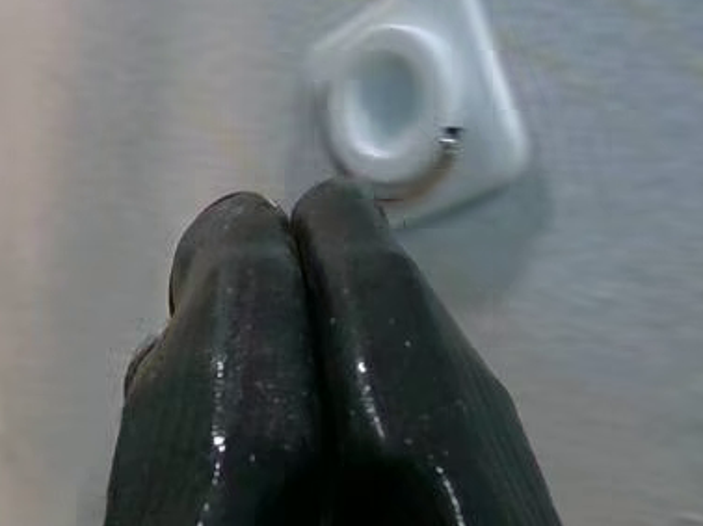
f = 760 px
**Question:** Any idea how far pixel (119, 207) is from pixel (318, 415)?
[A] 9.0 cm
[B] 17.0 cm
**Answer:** B

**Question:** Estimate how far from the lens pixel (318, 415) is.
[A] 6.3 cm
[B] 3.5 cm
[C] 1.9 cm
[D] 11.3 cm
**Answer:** A

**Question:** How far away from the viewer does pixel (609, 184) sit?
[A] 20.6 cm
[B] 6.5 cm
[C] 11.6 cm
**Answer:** C

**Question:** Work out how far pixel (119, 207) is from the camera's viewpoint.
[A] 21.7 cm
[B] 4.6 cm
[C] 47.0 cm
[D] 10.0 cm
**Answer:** A

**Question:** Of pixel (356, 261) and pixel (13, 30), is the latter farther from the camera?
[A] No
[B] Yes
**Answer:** B

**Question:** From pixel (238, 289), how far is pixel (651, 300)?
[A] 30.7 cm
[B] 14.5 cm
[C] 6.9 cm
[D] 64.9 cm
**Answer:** C

